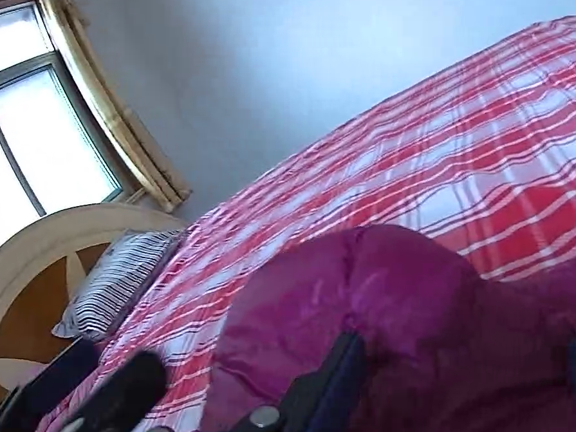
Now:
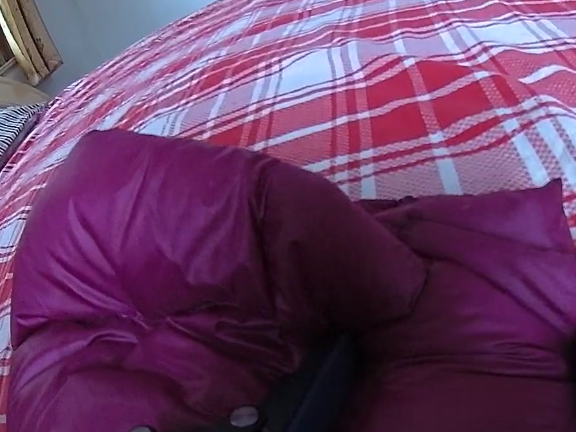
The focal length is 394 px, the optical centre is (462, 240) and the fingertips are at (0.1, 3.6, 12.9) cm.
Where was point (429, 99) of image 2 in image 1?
[536, 221]
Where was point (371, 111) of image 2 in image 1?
[496, 236]
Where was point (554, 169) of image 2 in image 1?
out of view
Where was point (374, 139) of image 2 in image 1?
[501, 259]
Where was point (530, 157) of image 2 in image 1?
out of view
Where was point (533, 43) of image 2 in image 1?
out of view
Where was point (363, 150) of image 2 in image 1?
[494, 269]
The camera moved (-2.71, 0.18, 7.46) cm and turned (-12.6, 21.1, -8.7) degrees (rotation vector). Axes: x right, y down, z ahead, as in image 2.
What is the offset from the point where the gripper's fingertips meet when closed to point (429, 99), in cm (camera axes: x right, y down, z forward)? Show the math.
Same point in image 1: (536, 221)
Lens distortion: too large to triangulate
Estimated depth ~ 22.7 cm
Right of the camera ~ -2.0 cm
Down from the camera ~ -8.5 cm
From the fingertips = (right, down, depth) - fingertips = (-2.0, -8.5, 22.7) - (0.1, 3.6, 12.9) = (-2.1, -12.1, 9.8) cm
If I closed now, would that point be between the fingertips? no
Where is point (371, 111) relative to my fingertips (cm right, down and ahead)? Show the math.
Same point in image 1: (496, 236)
Lens distortion: too large to triangulate
Estimated depth ~ 23.0 cm
Right of the camera ~ -5.6 cm
Down from the camera ~ -8.0 cm
From the fingertips = (right, down, depth) - fingertips = (-5.6, -8.0, 23.0) - (0.1, 3.6, 12.9) = (-5.7, -11.6, 10.1) cm
If I closed now, would that point be between the fingertips? no
